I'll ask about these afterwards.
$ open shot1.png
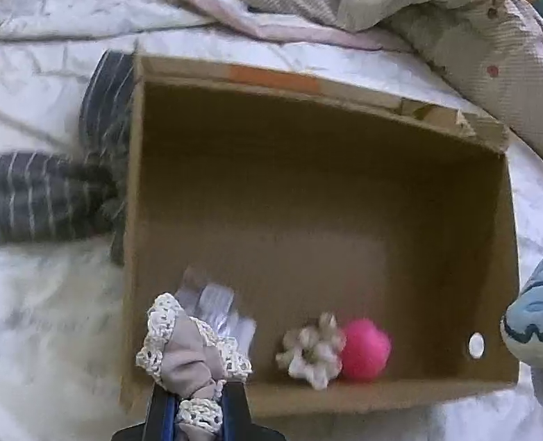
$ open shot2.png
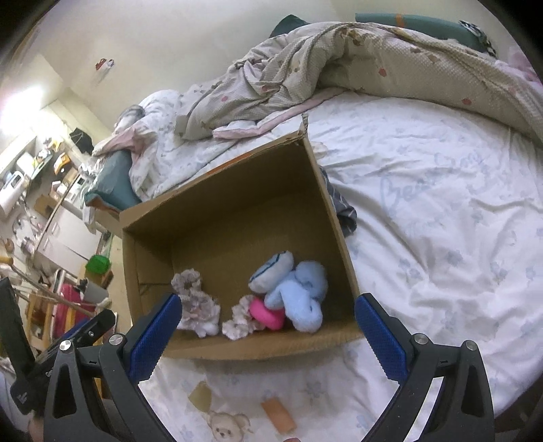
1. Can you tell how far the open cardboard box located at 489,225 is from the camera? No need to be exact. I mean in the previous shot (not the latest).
0.33 m.
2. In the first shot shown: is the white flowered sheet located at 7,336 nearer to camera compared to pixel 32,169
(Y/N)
Y.
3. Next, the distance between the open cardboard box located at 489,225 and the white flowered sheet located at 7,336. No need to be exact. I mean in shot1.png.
0.39 m.
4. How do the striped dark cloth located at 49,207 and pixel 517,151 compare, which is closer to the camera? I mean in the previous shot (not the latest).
The striped dark cloth located at 49,207.
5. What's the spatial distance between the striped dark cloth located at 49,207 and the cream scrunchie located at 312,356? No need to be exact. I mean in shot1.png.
0.24 m.
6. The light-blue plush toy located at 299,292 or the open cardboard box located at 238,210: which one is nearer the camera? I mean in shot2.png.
The light-blue plush toy.
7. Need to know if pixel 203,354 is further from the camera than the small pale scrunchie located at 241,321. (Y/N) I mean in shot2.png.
N.
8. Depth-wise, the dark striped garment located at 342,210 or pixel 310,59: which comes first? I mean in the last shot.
The dark striped garment located at 342,210.
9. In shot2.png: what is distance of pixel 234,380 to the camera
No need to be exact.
0.24 m.
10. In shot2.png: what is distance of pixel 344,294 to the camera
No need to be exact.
0.24 m.
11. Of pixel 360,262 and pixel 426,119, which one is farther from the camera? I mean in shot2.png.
Pixel 426,119.
